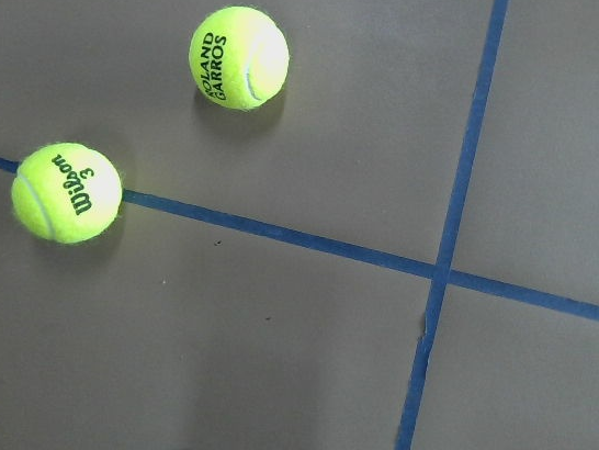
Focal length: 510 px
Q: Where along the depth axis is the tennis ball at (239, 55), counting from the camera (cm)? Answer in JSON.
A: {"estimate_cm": 31.7}
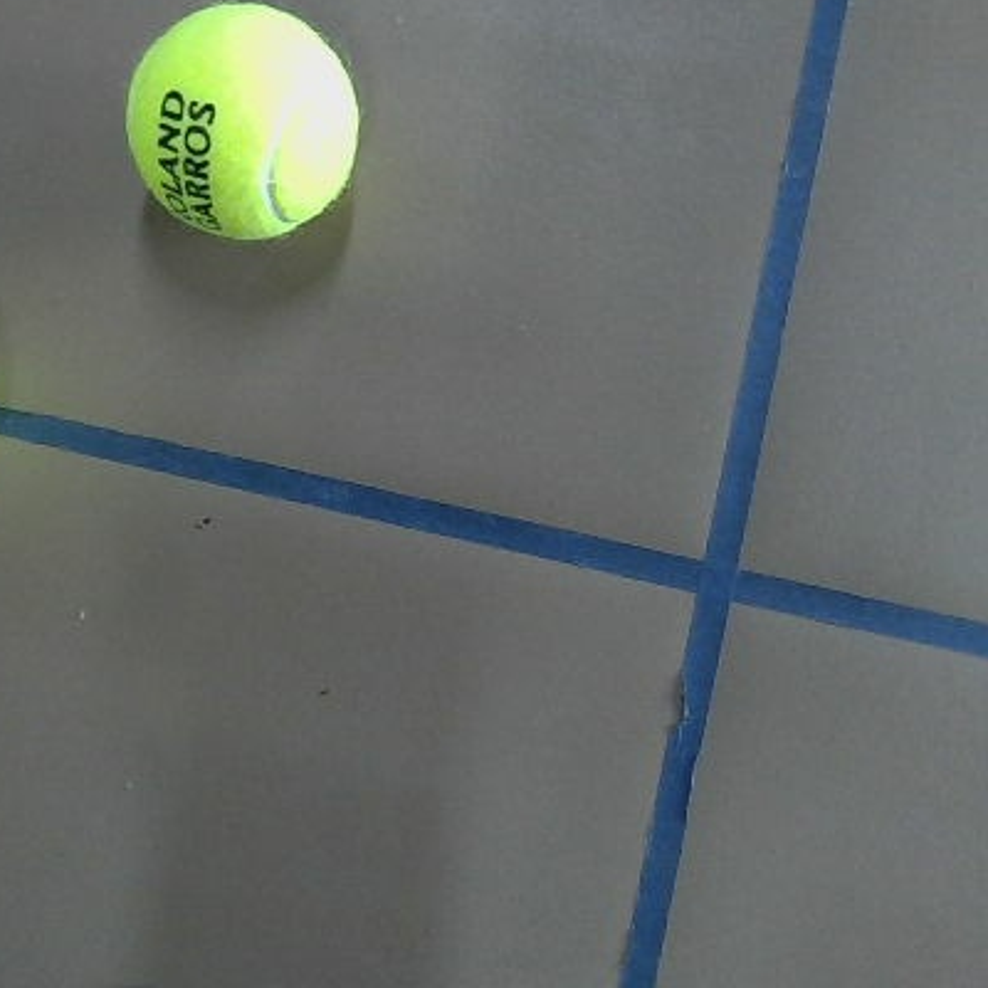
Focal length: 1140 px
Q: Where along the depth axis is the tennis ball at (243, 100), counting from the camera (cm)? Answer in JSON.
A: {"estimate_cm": 30.8}
